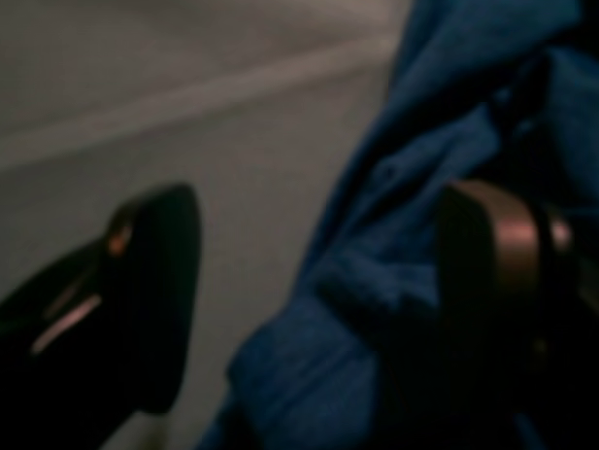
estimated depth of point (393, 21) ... 17 cm.
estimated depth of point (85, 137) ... 17 cm.
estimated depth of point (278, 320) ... 13 cm.
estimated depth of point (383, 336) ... 12 cm.
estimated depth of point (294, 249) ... 16 cm.
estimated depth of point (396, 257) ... 14 cm.
